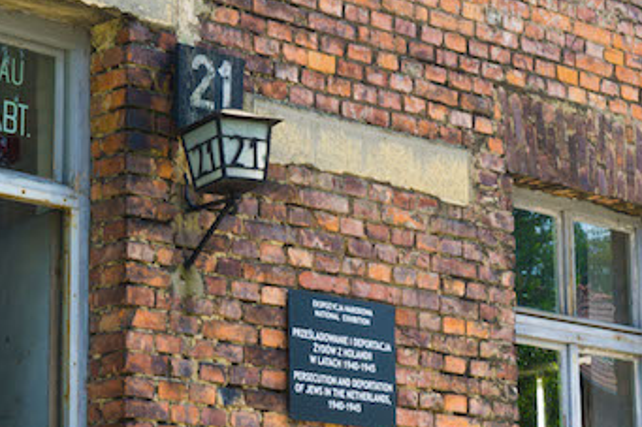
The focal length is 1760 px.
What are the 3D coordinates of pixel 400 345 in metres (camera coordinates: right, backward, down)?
(0.31, -6.98, 0.52)

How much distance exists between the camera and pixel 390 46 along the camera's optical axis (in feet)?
23.9

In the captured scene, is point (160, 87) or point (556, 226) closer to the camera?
point (160, 87)

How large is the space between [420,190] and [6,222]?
168 centimetres

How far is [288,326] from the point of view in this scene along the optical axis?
260 inches

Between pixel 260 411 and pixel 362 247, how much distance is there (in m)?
0.86

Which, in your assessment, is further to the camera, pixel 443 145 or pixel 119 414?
pixel 443 145

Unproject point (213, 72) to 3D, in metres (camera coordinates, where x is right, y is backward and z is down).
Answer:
(-0.39, -6.41, -0.51)

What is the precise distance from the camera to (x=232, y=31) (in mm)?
6738

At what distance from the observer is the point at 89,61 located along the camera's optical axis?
21.5 ft

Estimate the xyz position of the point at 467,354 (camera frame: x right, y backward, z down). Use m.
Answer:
(0.60, -7.24, 0.58)

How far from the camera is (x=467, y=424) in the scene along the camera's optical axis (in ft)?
23.5

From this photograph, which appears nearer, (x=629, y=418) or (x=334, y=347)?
(x=334, y=347)

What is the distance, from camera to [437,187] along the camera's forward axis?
729 centimetres

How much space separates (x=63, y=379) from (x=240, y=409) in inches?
25.5

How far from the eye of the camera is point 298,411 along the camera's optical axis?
21.5 feet

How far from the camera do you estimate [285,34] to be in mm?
6907

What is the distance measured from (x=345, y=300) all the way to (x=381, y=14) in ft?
4.11

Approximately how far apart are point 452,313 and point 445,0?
1.35 m

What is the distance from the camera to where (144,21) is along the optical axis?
646 cm

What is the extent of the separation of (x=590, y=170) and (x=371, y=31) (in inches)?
52.2
